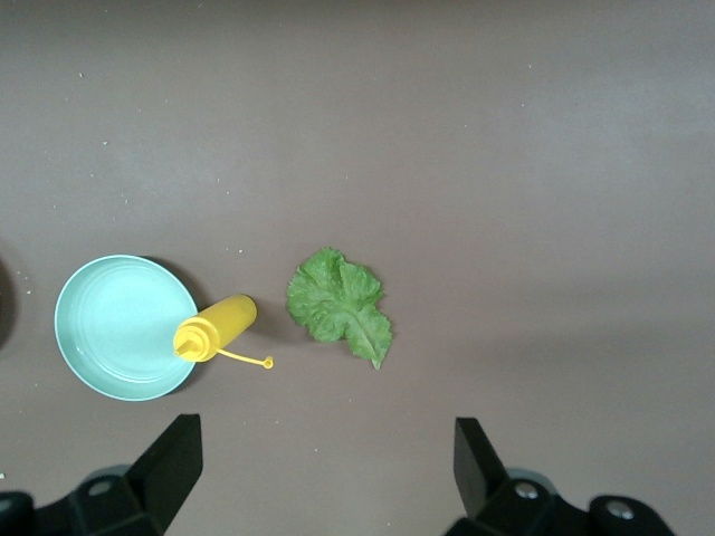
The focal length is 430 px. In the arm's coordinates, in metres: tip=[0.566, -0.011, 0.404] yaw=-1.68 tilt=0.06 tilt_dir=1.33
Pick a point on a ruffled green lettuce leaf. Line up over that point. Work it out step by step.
Ruffled green lettuce leaf: pixel (339, 304)
Where the gripper would land: (366, 284)
Gap right in the picture ≈ -0.036 m
Gap up in the picture ≈ -0.026 m
Picture right, in the arm's axes = (cos(yaw), sin(yaw)) = (cos(-1.68), sin(-1.68)) = (-0.109, -0.994)
Picture up, in the arm's axes = (-sin(yaw), cos(yaw)) = (0.994, -0.109)
Move = gap right * picture right + gap up * picture up = -0.036 * (-0.109, -0.994) + (-0.026) * (0.994, -0.109) = (-0.022, 0.039) m
New position = tip + move = (0.566, -0.011) + (-0.022, 0.039) = (0.544, 0.028) m
Distance to move = sqrt((-0.022)^2 + 0.039^2) = 0.045 m
Lined up to begin with (within 0.02 m)? 0.045 >= 0.02, so no
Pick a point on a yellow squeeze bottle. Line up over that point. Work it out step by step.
Yellow squeeze bottle: pixel (219, 326)
Where the gripper would land: (366, 284)
Gap right in the picture ≈ -0.152 m
Gap up in the picture ≈ -0.029 m
Picture right, in the arm's axes = (cos(yaw), sin(yaw)) = (cos(-1.68), sin(-1.68)) = (-0.109, -0.994)
Picture up, in the arm's axes = (-sin(yaw), cos(yaw)) = (0.994, -0.109)
Move = gap right * picture right + gap up * picture up = -0.152 * (-0.109, -0.994) + (-0.029) * (0.994, -0.109) = (-0.012, 0.154) m
New position = tip + move = (0.566, -0.011) + (-0.012, 0.154) = (0.554, 0.143) m
Distance to move = sqrt((-0.012)^2 + 0.154^2) = 0.154 m
Lined up to begin with (within 0.02 m)? 0.154 >= 0.02, so no
